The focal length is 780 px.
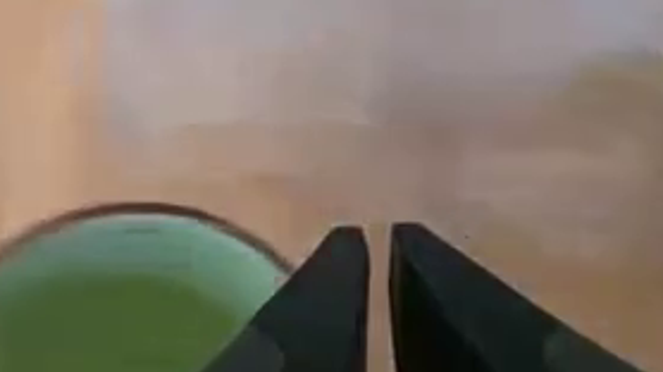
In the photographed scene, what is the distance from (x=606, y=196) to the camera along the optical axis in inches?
12.77

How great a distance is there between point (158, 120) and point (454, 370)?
23.7 cm

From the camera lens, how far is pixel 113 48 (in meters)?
0.31

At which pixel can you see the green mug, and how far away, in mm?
[87,327], 172 mm

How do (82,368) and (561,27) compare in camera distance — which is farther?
(561,27)

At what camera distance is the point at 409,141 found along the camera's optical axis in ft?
1.04

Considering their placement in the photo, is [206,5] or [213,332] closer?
[213,332]

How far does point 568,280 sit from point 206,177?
142mm

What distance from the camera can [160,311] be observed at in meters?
0.18

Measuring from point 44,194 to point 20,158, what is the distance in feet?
0.06

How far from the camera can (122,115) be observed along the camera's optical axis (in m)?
0.29

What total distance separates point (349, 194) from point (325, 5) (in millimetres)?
97

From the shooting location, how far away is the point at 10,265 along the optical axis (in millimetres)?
175

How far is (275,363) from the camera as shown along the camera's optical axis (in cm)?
6.7

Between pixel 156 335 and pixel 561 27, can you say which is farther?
pixel 561 27

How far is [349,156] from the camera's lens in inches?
12.06

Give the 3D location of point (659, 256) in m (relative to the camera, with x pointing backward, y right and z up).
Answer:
(-0.314, 0.131, -0.028)

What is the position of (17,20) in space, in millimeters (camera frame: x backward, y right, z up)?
(-304, -126, 67)
